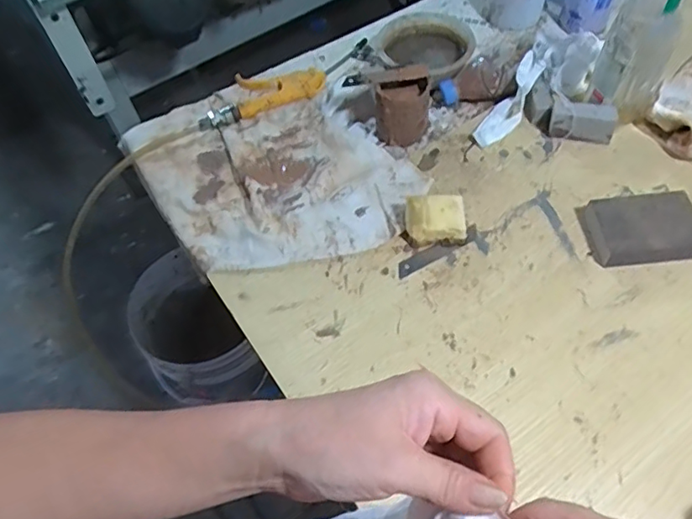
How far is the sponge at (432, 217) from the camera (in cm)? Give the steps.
Edges: (404, 220), (466, 220)
True span ≈ 6.3 cm
Span in pixels = 466 - 404 = 62 px
Focal length ≈ 570 px
Depth = focal length * true span / span in pixels = 570 * 6.3 / 62 = 57.9 cm
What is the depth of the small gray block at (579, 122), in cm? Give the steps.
Edges: (550, 116), (616, 125)
True span ≈ 7.5 cm
Span in pixels = sqrt((616 - 550)^2 + (125 - 116)^2) = 67 px
Depth = focal length * true span / span in pixels = 570 * 7.5 / 67 = 63.8 cm
